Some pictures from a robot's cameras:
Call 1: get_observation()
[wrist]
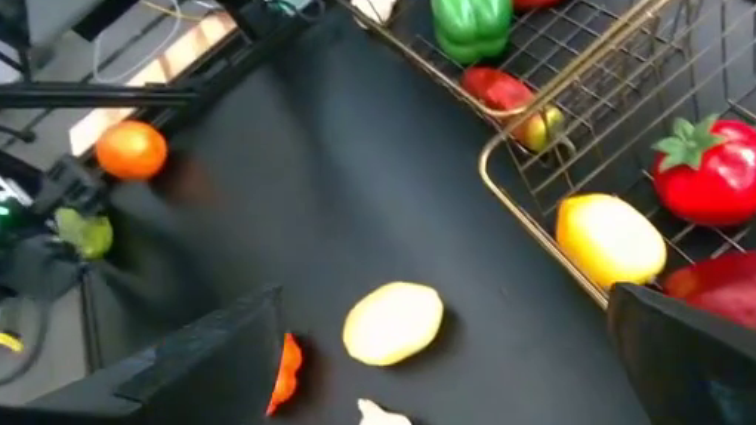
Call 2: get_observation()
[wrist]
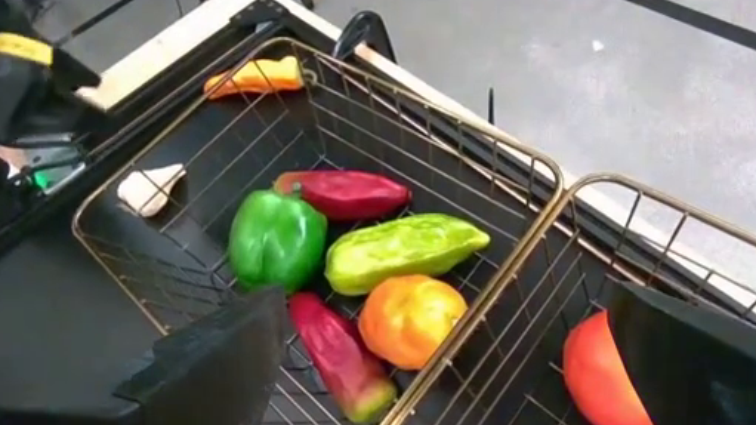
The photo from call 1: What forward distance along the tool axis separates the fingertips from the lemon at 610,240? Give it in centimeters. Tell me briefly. Something like 18.7 centimetres.
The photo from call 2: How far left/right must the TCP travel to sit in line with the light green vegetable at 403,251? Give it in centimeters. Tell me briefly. Roughly 1.8 centimetres to the left.
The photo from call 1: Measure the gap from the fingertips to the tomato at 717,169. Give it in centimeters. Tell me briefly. About 26.2 centimetres.
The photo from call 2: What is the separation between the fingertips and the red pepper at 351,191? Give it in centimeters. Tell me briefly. It measures 32.5 centimetres.
